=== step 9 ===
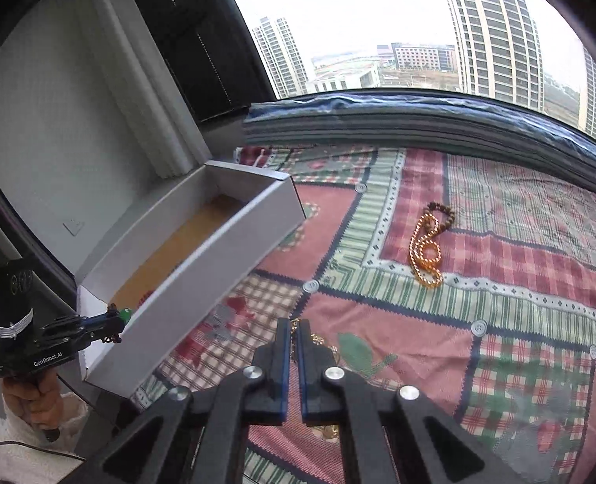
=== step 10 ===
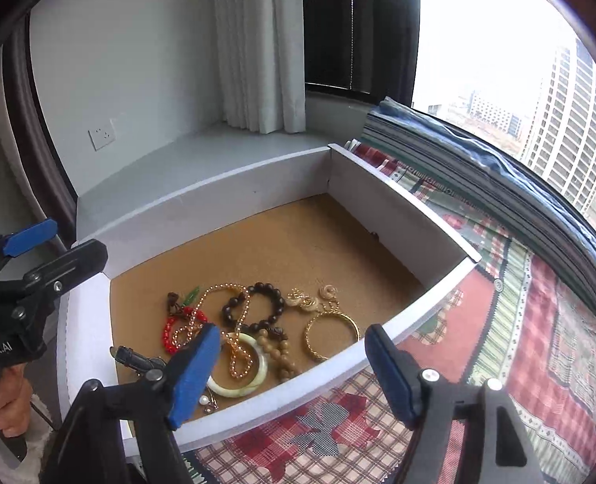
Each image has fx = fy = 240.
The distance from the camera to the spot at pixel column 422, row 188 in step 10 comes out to 19in.
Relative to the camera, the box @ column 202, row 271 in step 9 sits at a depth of 13in.
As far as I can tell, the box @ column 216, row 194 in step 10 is 14in from the camera.
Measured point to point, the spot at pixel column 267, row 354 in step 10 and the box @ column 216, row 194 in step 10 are 10in apart.
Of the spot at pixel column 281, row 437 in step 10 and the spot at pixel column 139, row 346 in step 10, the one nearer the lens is the spot at pixel column 281, row 437 in step 10.
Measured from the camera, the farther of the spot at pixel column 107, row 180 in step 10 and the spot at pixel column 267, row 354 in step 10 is the spot at pixel column 107, row 180 in step 10.
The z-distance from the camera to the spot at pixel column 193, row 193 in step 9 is 23in.
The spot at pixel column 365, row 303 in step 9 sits 12in from the camera.
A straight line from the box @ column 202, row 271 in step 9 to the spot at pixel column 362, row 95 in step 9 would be 24in long.
